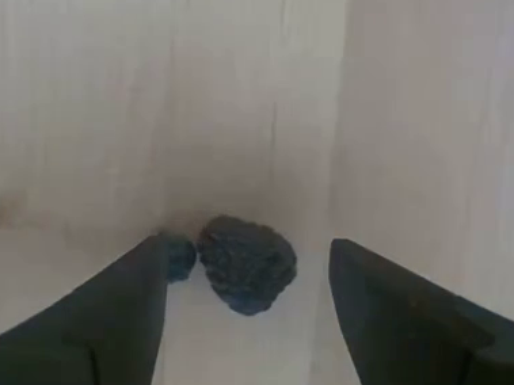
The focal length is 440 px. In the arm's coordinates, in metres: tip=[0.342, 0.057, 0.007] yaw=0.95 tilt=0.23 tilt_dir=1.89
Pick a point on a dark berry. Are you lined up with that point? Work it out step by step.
Dark berry: at (247, 263)
Where the gripper would land: (245, 255)
Gap right in the picture ≈ 0.001 m
Gap up in the picture ≈ -0.002 m
Picture right, in the arm's axes = (cos(yaw), sin(yaw)) = (cos(0.95), sin(0.95)) = (0.582, 0.813)
Picture up, in the arm's axes = (-sin(yaw), cos(yaw)) = (-0.813, 0.582)
Move = gap right × picture right + gap up × picture up = 0.001 × (0.582, 0.813) + (-0.002) × (-0.813, 0.582) = (0.002, 0.000) m
Target = tip + move = (0.342, 0.057) + (0.002, 0.000) = (0.344, 0.057) m
Distance to move = √(0.002² + 0.000²) = 0.002 m
Lined up (within 0.02 m)? 0.002 < 0.02, so yes
